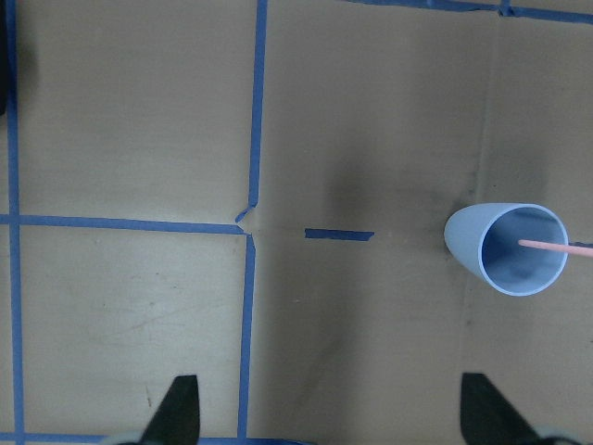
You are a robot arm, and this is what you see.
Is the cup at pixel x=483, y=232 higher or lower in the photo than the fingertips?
Higher
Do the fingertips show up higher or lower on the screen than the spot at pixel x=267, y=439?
Higher
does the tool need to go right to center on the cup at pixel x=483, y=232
Yes
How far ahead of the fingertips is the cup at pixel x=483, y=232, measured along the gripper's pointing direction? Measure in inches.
7.9 in
